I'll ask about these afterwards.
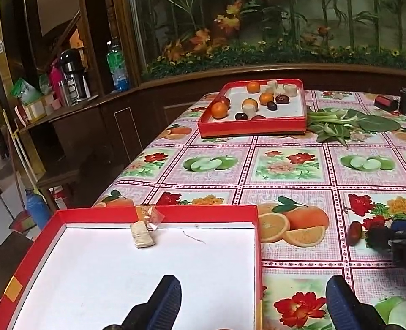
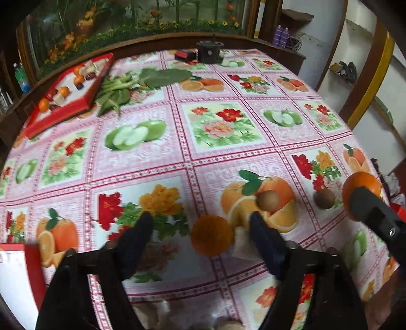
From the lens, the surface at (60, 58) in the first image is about 1548 mm away.
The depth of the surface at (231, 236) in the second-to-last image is 258 mm.
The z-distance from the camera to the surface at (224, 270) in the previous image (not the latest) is 222 mm.
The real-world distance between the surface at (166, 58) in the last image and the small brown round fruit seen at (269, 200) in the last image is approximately 449 mm.
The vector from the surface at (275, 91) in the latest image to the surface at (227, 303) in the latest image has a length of 370 mm.
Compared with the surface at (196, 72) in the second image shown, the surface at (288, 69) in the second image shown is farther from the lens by 755 mm.
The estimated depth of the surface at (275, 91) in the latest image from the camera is 283 mm.
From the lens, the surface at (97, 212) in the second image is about 132 mm away.
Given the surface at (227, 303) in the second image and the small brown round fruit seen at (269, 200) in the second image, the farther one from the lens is the small brown round fruit seen at (269, 200) in the second image.
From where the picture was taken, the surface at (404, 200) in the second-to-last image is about 246 mm away.
